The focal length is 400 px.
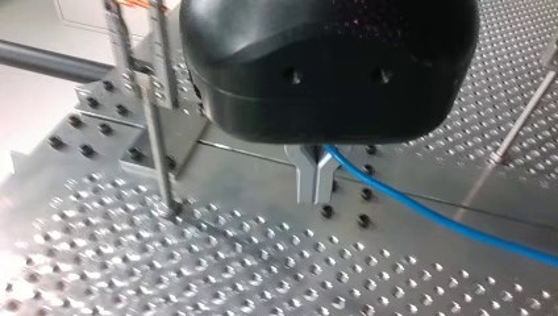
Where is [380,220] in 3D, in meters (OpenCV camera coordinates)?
(0.082, 0.044, 0.331)

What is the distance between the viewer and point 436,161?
39.0 centimetres

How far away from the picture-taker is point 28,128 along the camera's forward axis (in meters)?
1.360

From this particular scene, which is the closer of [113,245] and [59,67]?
[113,245]

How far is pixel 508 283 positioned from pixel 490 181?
11.0cm

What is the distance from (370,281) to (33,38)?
6.262 feet

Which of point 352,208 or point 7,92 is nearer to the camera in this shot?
point 352,208

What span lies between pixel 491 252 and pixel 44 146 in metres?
0.383

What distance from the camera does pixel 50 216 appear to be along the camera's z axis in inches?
11.79

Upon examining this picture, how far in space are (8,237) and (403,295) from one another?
11.16 inches

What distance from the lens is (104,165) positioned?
34.0 cm

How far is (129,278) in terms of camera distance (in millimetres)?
273

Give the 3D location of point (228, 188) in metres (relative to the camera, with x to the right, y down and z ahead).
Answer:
(-0.046, 0.019, 0.338)

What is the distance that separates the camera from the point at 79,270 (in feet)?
0.895

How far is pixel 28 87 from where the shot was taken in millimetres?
1494

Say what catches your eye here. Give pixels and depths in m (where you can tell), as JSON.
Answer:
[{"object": "perforated table", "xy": [199, 277], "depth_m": 0.279}, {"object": "blue cable", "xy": [436, 215]}]

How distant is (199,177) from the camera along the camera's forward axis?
0.343m

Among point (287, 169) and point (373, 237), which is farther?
point (287, 169)
